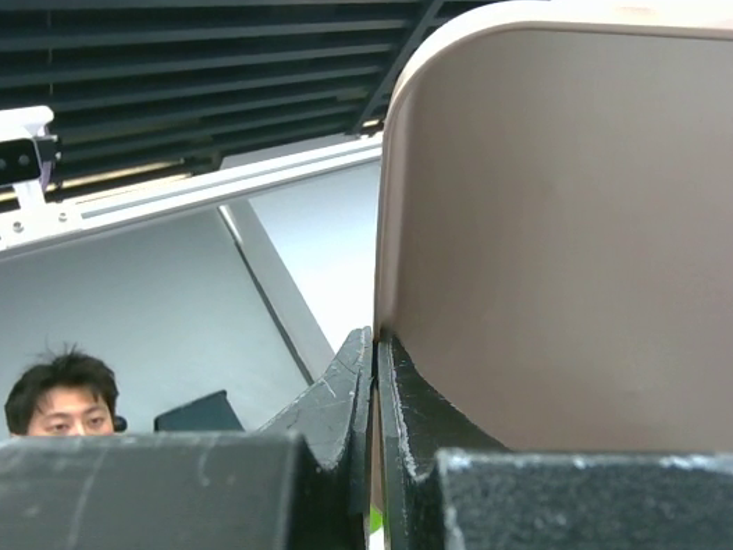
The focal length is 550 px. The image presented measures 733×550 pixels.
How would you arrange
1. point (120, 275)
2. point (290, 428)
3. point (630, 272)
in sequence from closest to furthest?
point (290, 428) → point (630, 272) → point (120, 275)

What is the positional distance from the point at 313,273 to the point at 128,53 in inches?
42.73

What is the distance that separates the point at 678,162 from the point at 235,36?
1.926m

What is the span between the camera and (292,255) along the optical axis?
2377 millimetres

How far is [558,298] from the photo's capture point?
0.146 m

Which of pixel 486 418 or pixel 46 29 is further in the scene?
pixel 46 29

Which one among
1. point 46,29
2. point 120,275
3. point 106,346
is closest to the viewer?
point 46,29

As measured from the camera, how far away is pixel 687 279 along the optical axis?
145mm

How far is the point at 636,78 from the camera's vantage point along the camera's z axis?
0.116 m

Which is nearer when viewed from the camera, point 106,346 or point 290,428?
point 290,428

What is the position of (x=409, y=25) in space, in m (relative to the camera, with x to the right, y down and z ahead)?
(0.187, -1.076, 2.355)

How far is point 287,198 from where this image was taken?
99.12 inches

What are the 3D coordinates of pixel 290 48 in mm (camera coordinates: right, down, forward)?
(-287, -853, 2061)

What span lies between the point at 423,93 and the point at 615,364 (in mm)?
94

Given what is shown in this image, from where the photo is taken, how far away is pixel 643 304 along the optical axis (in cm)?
14.7

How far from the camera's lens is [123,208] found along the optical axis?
0.554 metres

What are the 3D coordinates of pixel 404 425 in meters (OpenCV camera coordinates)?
(0.006, 0.023, 0.083)

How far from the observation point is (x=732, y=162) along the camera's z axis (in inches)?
5.07

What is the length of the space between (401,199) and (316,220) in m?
2.411

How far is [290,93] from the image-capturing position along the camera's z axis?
7.516 feet

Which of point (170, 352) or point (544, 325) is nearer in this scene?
point (544, 325)

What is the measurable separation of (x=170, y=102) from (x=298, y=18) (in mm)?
546

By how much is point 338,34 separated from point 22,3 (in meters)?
1.190
